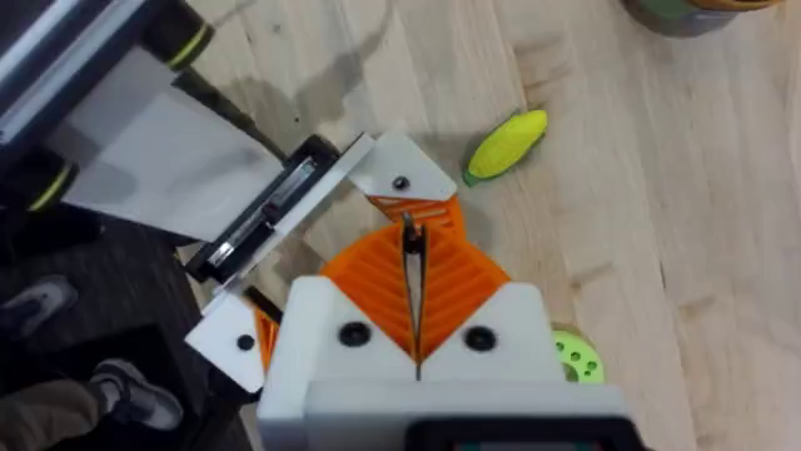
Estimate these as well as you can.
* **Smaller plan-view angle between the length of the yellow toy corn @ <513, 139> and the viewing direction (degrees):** 43
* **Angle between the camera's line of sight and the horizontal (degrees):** 80
